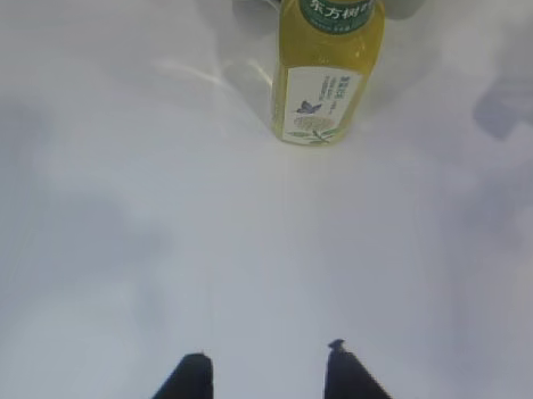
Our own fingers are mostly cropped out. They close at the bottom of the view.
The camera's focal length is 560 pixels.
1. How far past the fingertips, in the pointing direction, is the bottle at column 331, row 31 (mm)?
About 226 millimetres, forward only.
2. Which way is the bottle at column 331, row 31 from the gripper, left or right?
The bottle at column 331, row 31? right.
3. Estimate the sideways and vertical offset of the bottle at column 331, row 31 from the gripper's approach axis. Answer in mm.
It's 36 millimetres to the right and 72 millimetres up in the gripper's frame.
